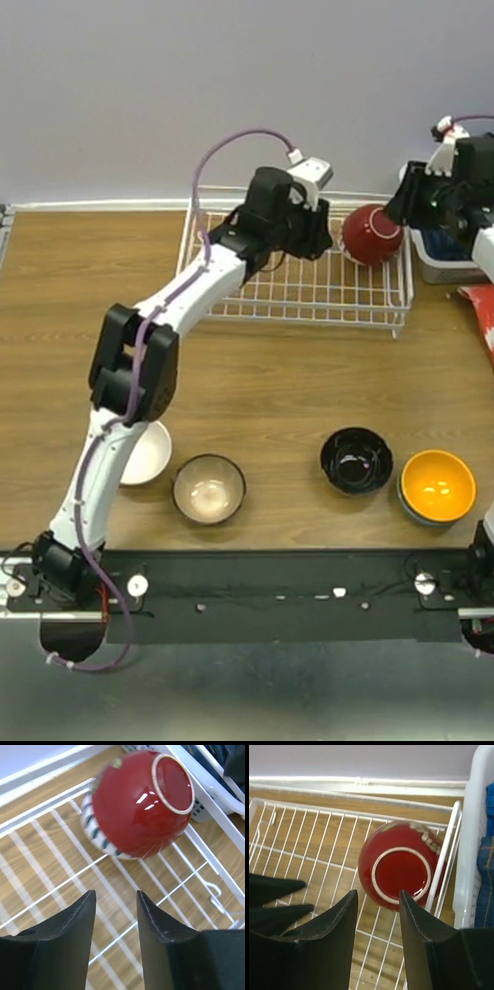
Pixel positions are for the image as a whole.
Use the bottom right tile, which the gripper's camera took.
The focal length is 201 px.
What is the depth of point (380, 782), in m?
0.374
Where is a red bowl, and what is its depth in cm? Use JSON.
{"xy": [397, 870], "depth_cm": 20.1}
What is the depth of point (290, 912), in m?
0.207
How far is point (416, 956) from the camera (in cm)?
6.9
